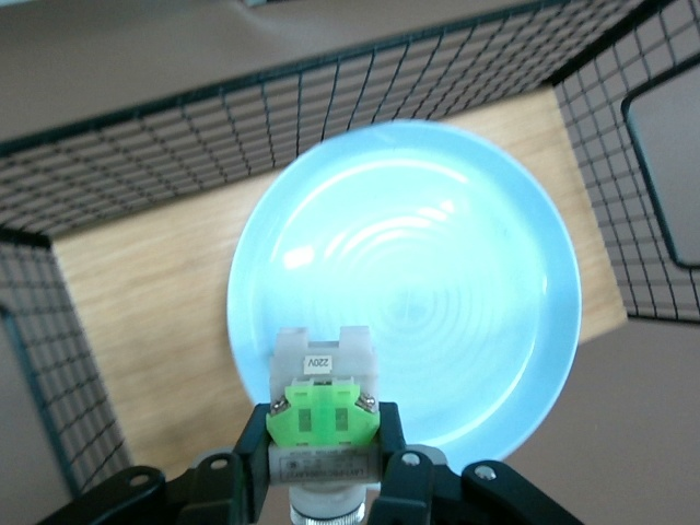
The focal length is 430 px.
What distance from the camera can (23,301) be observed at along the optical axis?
0.611 ft

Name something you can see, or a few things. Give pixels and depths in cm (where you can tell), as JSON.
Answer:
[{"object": "light-blue plate", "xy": [438, 284], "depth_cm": 23.8}, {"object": "red button", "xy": [325, 410], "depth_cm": 14.0}, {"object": "black wire basket", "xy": [329, 98]}]

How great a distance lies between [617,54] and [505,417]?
218 mm

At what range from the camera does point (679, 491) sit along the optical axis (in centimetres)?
44.5

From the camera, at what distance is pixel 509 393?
9.42 inches

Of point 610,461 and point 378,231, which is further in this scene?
point 610,461

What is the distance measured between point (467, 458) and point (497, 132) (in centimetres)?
18.8

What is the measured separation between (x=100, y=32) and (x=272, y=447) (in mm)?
384

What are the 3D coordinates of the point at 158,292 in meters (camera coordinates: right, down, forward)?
(-0.099, 0.013, 0.214)

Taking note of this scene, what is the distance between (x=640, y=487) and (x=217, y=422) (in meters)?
0.457

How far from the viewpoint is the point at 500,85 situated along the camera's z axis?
23.0 cm

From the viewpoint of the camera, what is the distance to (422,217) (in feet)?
0.776

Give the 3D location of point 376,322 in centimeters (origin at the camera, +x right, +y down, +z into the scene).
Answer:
(1.3, 3.0, 23.0)

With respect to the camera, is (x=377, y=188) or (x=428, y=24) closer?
(x=377, y=188)

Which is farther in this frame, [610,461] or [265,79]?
[610,461]

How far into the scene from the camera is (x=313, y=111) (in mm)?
172

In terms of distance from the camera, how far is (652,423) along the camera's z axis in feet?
1.457

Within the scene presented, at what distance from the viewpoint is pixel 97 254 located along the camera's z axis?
210mm
